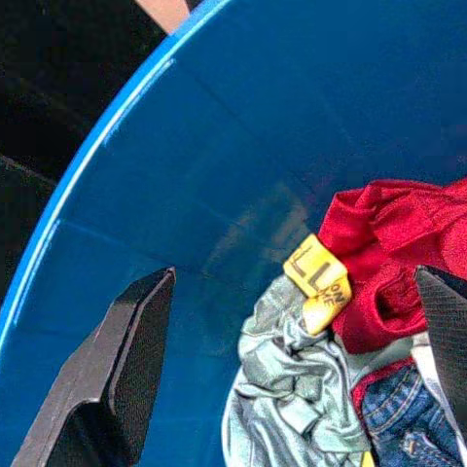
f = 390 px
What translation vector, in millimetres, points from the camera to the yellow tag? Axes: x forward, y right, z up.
[250, 37, -25]
